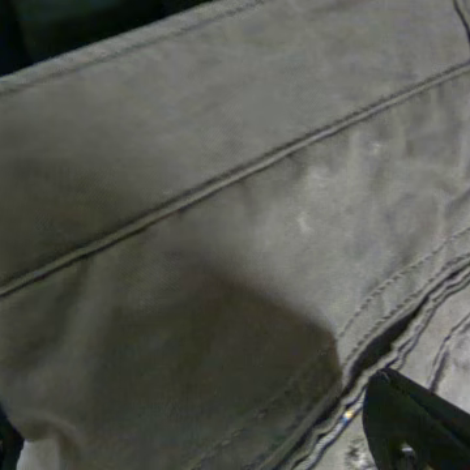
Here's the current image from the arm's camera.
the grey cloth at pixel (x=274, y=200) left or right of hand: Right
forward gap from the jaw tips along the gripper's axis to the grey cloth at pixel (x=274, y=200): 0.7 in
